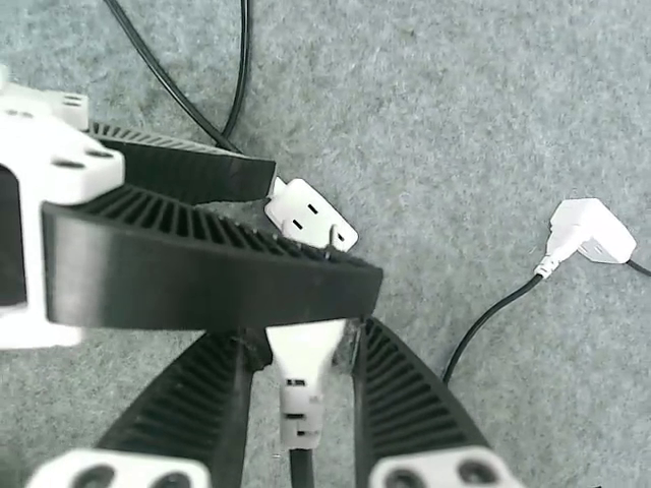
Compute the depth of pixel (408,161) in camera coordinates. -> 28.4 cm
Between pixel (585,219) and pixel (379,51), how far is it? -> 16.3 cm
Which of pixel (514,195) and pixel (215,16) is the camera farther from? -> pixel (514,195)
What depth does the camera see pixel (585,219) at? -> 28.7 cm
